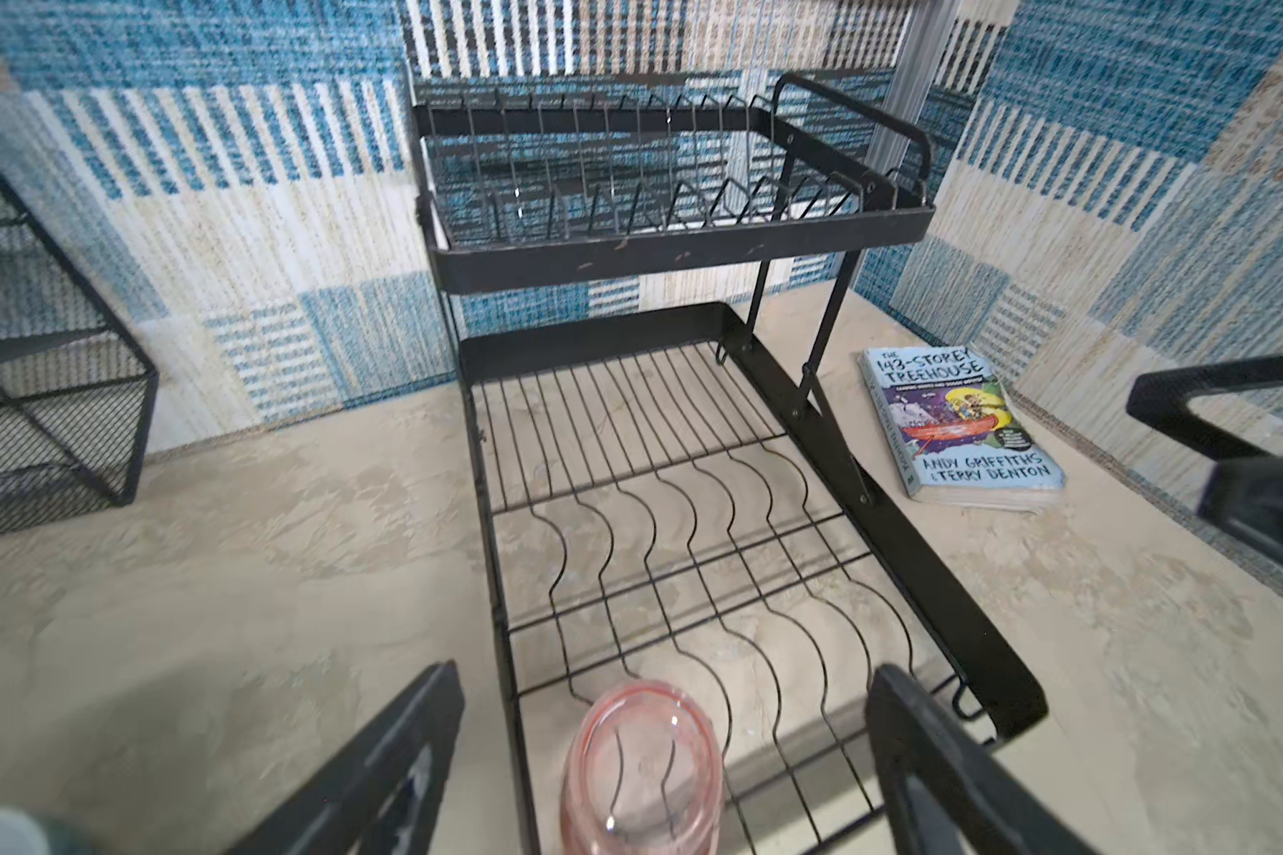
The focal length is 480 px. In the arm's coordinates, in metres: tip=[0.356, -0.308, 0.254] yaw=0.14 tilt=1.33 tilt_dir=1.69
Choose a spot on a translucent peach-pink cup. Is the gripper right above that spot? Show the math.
Translucent peach-pink cup: at (640, 773)
Going straight down, the gripper lands at: (634, 836)
Offset right in the picture ≈ 0.002 m
Offset up in the picture ≈ 0.018 m
Picture right, in the arm's axes = (cos(yaw), sin(yaw)) = (cos(0.14), sin(0.14)) = (0.990, 0.140)
Picture up, in the arm's axes = (-sin(yaw), cos(yaw)) = (-0.140, 0.990)
Move = offset right × picture right + offset up × picture up = 0.002 × (0.990, 0.140) + 0.018 × (-0.140, 0.990) = (-0.001, 0.018) m
Target = tip + move = (0.356, -0.308) + (-0.001, 0.018) = (0.355, -0.290) m
Length of the move = √((-0.001)² + 0.018²) = 0.018 m
Lined up (within 0.02 m)? 0.018 < 0.02, so yes
